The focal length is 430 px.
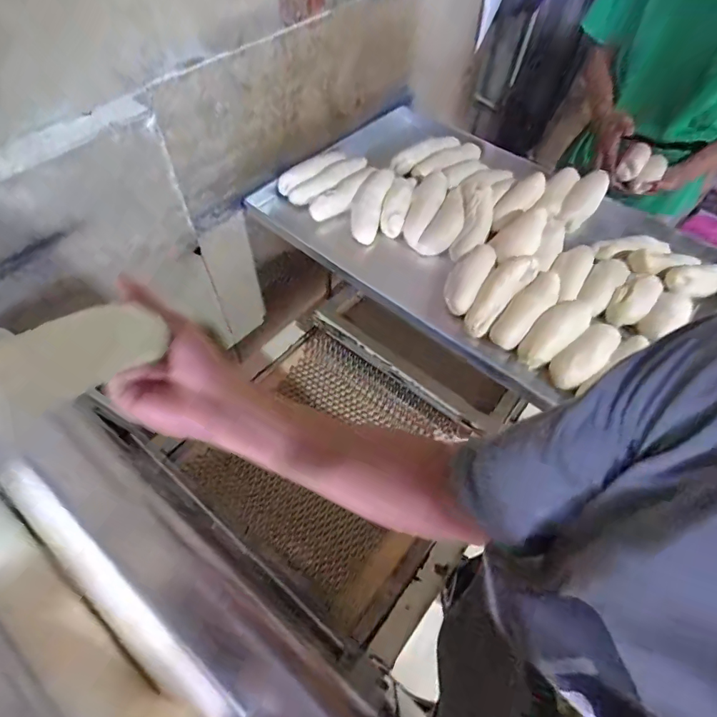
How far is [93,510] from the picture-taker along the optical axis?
394 mm

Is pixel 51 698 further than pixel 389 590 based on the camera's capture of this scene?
No

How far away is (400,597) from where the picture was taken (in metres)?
0.613

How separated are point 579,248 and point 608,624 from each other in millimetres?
624

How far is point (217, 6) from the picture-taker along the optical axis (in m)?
0.603

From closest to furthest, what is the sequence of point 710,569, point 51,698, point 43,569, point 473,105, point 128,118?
point 710,569
point 51,698
point 43,569
point 128,118
point 473,105

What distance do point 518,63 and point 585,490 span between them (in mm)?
2415

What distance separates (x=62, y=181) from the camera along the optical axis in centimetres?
52.2

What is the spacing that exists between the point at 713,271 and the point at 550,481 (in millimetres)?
615

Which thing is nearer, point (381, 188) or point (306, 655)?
point (306, 655)

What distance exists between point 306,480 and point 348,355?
46.5cm

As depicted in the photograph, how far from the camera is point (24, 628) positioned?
34.8cm

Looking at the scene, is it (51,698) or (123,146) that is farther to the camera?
(123,146)

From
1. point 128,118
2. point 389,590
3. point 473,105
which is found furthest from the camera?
point 473,105

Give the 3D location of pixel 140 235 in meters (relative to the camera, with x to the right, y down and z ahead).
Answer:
(-0.323, -0.182, 0.634)

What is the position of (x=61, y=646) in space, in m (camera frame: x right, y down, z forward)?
(-0.240, 0.233, 0.347)

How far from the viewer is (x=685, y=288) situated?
652 mm

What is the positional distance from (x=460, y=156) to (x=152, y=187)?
566 mm

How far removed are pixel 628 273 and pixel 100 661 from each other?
2.602 ft

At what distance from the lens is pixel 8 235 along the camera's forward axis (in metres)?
0.493

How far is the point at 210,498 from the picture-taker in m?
0.613

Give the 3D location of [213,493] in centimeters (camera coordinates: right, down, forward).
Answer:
(-20.9, 19.5, 61.8)

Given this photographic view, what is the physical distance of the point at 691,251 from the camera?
71.9 cm
